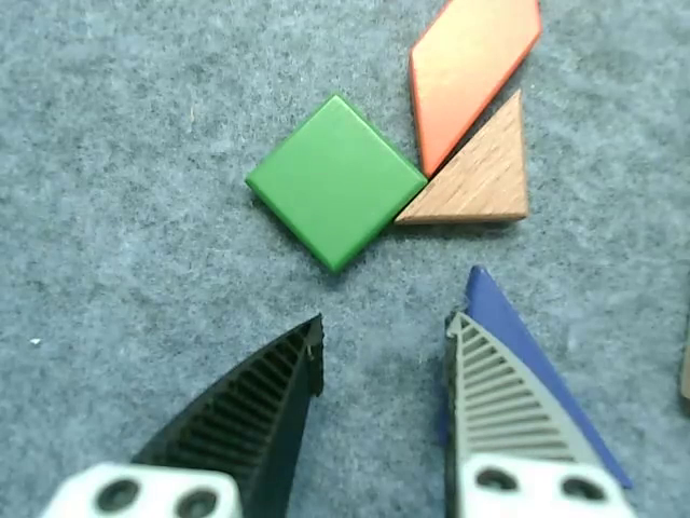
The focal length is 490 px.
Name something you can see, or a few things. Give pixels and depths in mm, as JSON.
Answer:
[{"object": "green square", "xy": [335, 179], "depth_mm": 128}, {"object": "dark blue triangle", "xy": [507, 325], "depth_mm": 123}]

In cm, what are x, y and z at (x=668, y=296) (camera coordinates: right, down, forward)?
(8.7, 1.0, 13.1)

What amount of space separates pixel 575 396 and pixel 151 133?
0.138 metres

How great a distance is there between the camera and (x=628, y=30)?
0.138 m

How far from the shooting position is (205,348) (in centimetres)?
13.4

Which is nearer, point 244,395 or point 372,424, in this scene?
point 244,395

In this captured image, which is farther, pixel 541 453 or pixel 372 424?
pixel 372 424

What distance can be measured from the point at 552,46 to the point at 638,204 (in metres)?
0.050

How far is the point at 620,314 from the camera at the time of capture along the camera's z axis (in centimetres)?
13.1

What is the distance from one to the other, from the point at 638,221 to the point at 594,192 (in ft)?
0.046

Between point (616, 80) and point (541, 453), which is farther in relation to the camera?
point (616, 80)

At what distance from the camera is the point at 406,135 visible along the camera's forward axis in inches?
5.43

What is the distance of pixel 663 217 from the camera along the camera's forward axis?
133 millimetres

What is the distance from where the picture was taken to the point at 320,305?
5.31 inches

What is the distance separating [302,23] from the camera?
14.2 cm

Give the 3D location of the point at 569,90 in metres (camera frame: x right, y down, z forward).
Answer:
(0.063, -0.047, 0.137)

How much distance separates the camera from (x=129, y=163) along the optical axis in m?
0.140

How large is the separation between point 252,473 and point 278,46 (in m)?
0.115
